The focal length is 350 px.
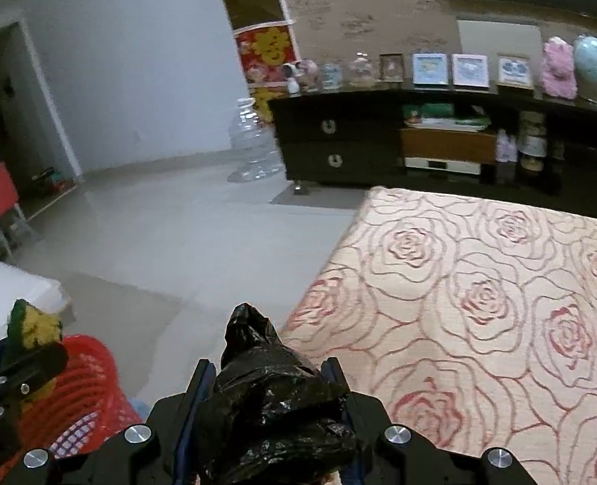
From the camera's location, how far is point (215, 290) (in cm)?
107.7

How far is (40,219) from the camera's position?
251.0 cm

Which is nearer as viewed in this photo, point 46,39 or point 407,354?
point 407,354

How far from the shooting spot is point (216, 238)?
4.479ft

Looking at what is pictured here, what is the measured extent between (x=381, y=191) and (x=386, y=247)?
151mm

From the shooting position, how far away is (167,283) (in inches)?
46.16

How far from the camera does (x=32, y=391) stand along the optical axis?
117mm

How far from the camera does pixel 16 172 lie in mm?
3411

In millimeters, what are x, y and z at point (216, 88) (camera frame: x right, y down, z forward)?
(-468, -942, 1924)

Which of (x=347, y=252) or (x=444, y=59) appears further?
(x=444, y=59)

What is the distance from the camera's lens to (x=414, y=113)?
1182 millimetres

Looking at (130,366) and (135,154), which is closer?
(130,366)

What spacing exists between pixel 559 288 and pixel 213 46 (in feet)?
6.63

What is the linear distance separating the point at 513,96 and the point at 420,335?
1.01 meters

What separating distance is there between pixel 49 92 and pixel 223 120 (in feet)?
7.33

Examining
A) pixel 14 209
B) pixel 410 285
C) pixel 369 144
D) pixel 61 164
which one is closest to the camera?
pixel 410 285

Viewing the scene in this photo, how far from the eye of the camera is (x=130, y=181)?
247.9 centimetres

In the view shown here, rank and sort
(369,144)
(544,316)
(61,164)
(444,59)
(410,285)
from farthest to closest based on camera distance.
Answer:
(61,164)
(369,144)
(444,59)
(410,285)
(544,316)

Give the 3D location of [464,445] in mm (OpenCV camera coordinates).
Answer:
(119, 134, 190)

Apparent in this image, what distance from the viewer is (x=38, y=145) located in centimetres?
312.3

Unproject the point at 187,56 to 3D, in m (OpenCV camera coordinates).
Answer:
(-0.648, -1.170, 1.863)

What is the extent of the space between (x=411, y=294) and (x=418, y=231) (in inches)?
4.69

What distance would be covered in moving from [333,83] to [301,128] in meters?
0.23
